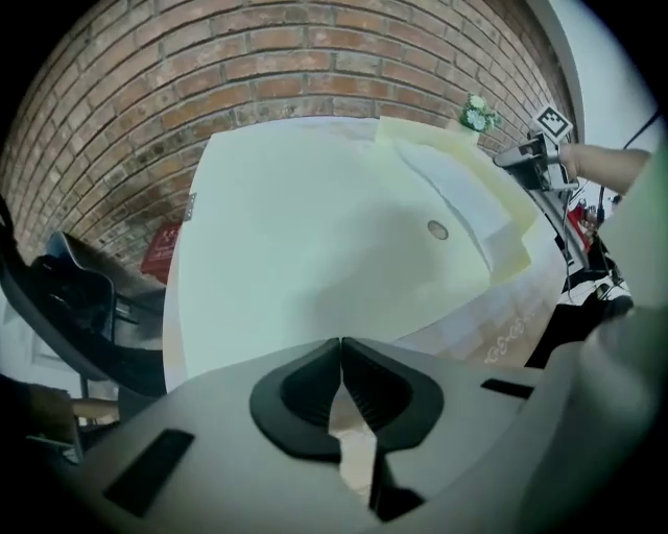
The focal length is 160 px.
**Compute the depth of the point at <377, 135> in camera coordinates.
[A] 0.051 metres [B] 0.255 metres [C] 0.087 metres [D] 0.149 metres**
B

**What's the range from the camera to the point at <212, 324>?
[A] 0.108 metres [B] 0.171 metres**
A

**Now find how far the point at <270, 272> is from the point at <235, 150>.
[A] 0.073 metres [B] 0.297 metres [C] 0.147 metres**
B

